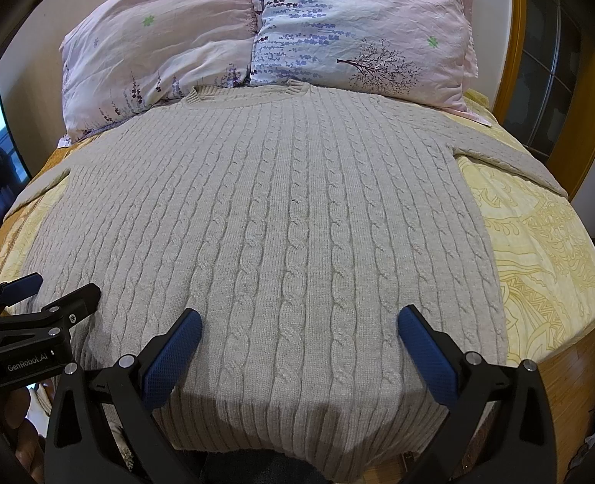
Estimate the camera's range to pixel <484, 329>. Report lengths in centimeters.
About 9.5 centimeters from the camera.
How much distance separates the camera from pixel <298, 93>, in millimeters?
Maybe 303 millimeters.
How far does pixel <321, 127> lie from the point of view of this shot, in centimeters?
It's about 22.9 centimeters away.
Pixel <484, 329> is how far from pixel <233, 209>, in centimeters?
The distance is about 17.6 centimeters.
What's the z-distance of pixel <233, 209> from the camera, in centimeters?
15.6 centimeters or so.
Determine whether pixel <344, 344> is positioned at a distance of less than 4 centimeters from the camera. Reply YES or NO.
NO.
